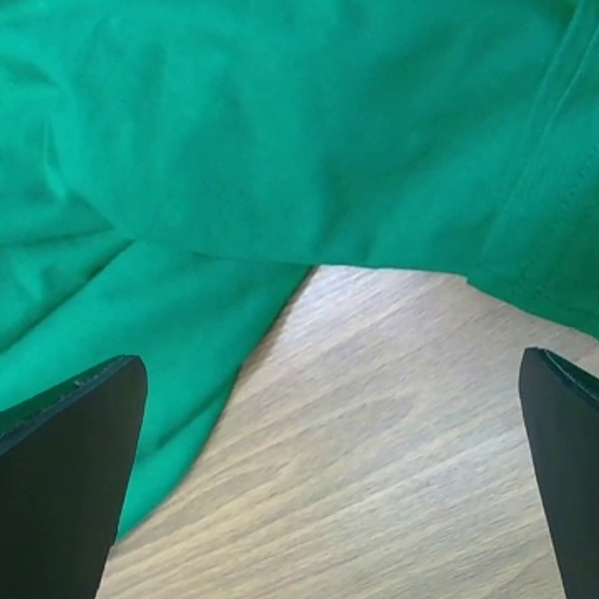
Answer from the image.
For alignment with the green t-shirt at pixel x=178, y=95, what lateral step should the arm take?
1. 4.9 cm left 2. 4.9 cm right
1.
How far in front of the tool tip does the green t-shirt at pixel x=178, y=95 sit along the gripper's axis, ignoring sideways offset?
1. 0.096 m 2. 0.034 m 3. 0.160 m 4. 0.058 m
1.
